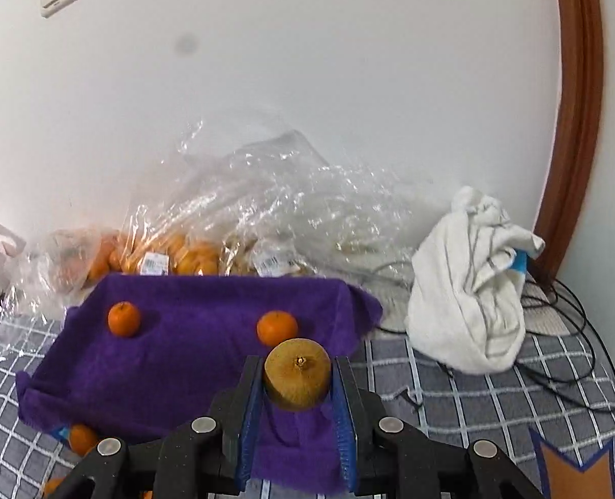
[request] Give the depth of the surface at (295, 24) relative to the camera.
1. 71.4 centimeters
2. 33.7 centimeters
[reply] 2.
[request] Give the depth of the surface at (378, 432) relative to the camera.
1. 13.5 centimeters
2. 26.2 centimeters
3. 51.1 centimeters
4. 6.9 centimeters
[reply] 4.
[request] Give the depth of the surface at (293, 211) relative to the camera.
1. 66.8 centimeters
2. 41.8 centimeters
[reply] 2.
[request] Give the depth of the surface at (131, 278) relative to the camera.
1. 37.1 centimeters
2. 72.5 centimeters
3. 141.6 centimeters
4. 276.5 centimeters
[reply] 1.
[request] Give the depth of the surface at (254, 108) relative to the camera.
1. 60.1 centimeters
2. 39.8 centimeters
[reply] 2.
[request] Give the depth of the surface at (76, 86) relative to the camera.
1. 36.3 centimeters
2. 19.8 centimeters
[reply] 1.
